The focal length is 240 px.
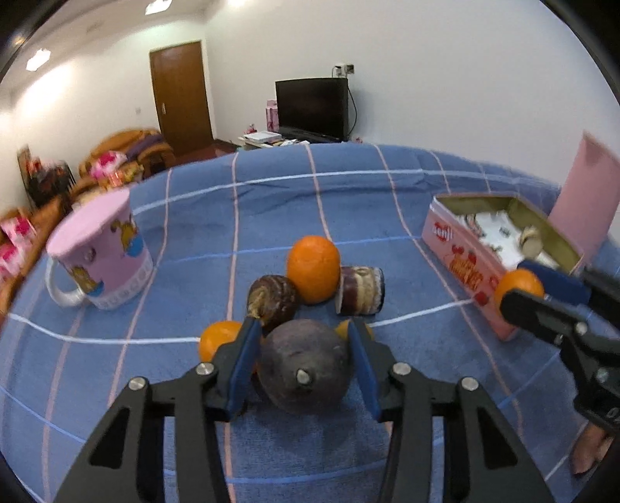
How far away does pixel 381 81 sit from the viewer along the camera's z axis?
106.3cm

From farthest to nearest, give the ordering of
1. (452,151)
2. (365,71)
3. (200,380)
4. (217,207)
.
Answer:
(365,71) → (452,151) → (217,207) → (200,380)

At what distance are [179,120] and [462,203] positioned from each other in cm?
430.2

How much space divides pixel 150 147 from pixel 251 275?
329.9 centimetres

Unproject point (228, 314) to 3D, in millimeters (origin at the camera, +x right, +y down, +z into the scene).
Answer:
(-55, 37, 167)

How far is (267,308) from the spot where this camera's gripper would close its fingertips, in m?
0.024

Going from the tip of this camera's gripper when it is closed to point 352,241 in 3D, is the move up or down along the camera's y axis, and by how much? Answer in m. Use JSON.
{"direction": "up", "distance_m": 0.058}

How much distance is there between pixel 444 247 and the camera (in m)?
0.198

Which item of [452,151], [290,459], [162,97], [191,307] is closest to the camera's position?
[290,459]

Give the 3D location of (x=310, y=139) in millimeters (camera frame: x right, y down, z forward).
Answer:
(55, -924, 1585)

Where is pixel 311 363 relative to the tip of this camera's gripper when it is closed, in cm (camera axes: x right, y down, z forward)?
(0.4, 0.7, -3.6)

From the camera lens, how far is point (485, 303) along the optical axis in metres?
0.153

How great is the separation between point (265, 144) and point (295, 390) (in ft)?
6.511

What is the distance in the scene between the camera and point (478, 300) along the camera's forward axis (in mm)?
161

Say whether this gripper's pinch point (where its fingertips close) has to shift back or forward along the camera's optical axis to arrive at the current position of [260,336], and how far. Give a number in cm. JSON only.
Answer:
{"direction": "back", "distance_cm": 1.8}

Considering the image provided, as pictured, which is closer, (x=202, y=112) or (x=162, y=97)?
(x=162, y=97)

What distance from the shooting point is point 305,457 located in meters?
0.095

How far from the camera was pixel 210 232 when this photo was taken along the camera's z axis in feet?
0.783

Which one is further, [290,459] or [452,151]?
[452,151]

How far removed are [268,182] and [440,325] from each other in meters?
0.221

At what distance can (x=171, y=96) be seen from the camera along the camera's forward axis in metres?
2.688

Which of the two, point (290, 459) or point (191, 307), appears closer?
point (290, 459)

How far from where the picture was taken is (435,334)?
14.8 centimetres

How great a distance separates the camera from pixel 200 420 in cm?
5.3

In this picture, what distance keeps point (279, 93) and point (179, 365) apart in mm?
2089

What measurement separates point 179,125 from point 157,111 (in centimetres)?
50.1

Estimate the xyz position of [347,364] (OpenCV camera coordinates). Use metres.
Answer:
(0.021, 0.047, 0.103)
